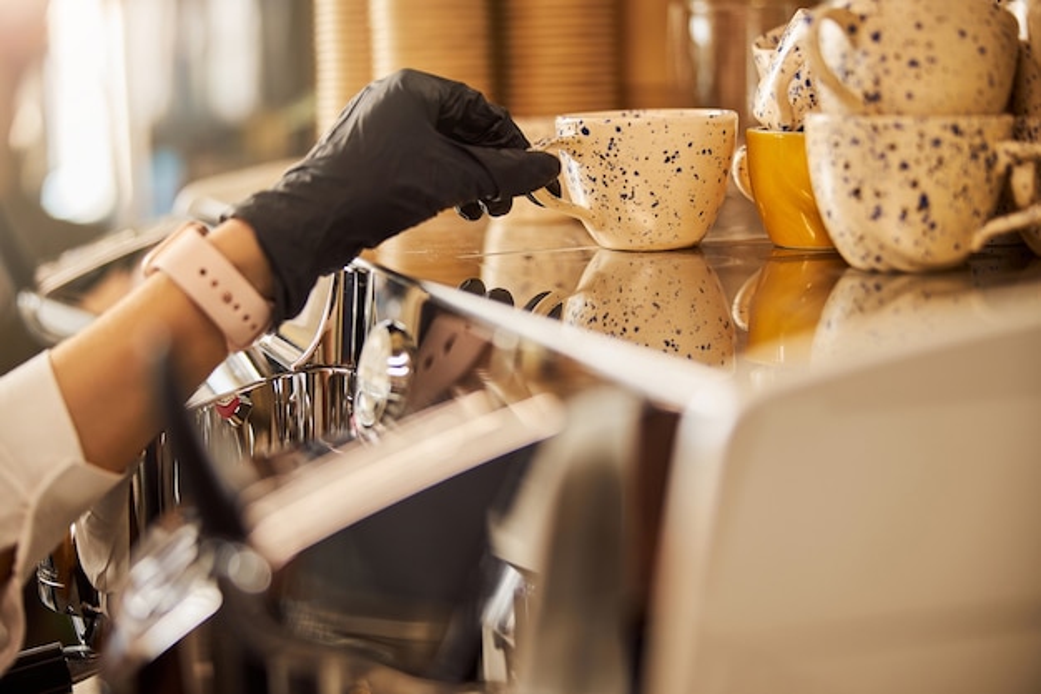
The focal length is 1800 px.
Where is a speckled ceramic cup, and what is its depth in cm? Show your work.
Position in the image: (644, 173)
Endpoints: (534, 193), (729, 167)
Span in pixels = √((729 - 534)² + (193 - 167)²) = 197 px
Real span ≈ 10.1 cm
Depth = focal length × real span / span in pixels = 1800 × 10.1 / 197 = 92.3 cm
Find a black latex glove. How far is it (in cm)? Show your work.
Position in the image: (389, 177)
Endpoints: (260, 243), (509, 117)
Span in pixels = √((509 - 260)² + (243 - 117)²) = 279 px
Real span ≈ 13.2 cm
Depth = focal length × real span / span in pixels = 1800 × 13.2 / 279 = 85.2 cm
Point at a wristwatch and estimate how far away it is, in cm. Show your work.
Position in the image: (212, 283)
Endpoints: (165, 238), (260, 335)
Span in pixels = √((260 - 165)² + (335 - 238)²) = 136 px
Real span ≈ 6.3 cm
Depth = focal length × real span / span in pixels = 1800 × 6.3 / 136 = 83.4 cm
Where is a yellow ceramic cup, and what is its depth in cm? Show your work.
Position in the image: (780, 187)
Endpoints: (754, 128), (809, 248)
Span in pixels = √((809 - 754)² + (248 - 128)²) = 132 px
Real span ≈ 6.7 cm
Depth = focal length × real span / span in pixels = 1800 × 6.7 / 132 = 91.4 cm
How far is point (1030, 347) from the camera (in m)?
0.644
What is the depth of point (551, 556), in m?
0.652
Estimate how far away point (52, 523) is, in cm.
82.7
